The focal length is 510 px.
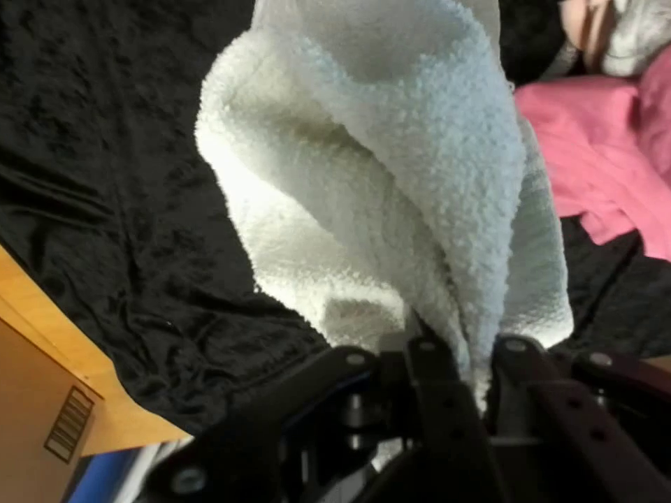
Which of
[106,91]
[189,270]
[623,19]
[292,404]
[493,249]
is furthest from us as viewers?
[189,270]

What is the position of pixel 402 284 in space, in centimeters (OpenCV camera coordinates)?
(1.8, 0.9, 13.5)

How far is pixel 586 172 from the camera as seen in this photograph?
340 millimetres

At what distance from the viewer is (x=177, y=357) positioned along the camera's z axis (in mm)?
558

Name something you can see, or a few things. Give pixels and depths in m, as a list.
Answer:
- towel (362, 181): 0.137 m

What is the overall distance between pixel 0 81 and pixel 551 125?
0.381m

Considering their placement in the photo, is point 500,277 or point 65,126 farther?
point 65,126

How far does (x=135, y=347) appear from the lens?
0.548m

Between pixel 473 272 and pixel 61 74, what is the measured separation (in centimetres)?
35.4

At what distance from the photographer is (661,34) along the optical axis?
263mm

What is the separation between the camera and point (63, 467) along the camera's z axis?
53.0 cm

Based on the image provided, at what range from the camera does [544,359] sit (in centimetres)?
12.0

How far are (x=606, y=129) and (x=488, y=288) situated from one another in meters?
0.235

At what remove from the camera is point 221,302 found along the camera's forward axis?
50.5 centimetres

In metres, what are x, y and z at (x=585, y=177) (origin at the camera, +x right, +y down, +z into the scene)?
(0.169, -0.050, 0.343)

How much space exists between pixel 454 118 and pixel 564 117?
23.1 cm

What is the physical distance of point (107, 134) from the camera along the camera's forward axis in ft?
1.293

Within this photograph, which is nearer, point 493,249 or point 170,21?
point 493,249
